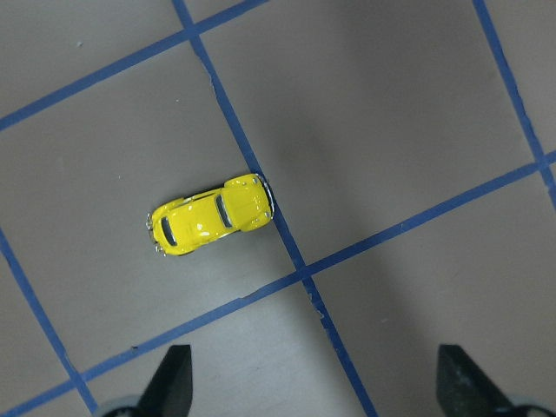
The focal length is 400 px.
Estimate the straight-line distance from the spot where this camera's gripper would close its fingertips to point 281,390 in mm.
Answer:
240

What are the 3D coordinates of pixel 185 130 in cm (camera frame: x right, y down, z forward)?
(-8.3, -6.6, 34.6)

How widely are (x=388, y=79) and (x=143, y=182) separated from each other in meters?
0.229

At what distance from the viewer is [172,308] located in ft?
1.192

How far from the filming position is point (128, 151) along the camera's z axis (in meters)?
0.348

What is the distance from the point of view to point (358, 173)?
0.351 metres

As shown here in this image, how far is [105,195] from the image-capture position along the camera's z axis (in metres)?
0.352

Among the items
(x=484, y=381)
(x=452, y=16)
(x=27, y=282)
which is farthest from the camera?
(x=27, y=282)

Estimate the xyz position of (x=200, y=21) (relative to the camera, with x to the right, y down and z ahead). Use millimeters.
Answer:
(-68, -156, 337)

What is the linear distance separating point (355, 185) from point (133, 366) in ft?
0.856

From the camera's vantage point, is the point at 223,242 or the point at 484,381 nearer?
the point at 484,381

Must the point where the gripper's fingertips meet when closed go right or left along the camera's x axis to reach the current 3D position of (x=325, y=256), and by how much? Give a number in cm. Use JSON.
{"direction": "right", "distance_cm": 2.7}

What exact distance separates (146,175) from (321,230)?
160 millimetres

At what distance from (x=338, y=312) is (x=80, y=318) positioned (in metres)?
0.234

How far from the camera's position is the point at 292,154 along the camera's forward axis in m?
0.349

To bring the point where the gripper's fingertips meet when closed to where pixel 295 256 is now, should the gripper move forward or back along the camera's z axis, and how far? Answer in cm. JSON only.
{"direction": "forward", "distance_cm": 19.9}

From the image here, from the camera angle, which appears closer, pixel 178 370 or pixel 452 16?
pixel 178 370

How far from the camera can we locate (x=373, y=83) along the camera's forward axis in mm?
343

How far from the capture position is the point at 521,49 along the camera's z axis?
0.341 m

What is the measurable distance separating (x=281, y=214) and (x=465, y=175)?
164mm

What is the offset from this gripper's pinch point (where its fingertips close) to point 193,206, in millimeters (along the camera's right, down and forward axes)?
(-86, -60, 175)

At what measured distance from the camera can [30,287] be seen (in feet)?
1.182

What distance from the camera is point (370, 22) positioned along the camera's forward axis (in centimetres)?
33.7

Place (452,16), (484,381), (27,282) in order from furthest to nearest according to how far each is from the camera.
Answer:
(27,282), (452,16), (484,381)

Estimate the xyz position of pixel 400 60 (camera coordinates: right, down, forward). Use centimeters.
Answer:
(10.0, -12.5, 34.1)

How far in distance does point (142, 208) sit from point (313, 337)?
0.630 ft

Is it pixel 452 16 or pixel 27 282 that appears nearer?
pixel 452 16
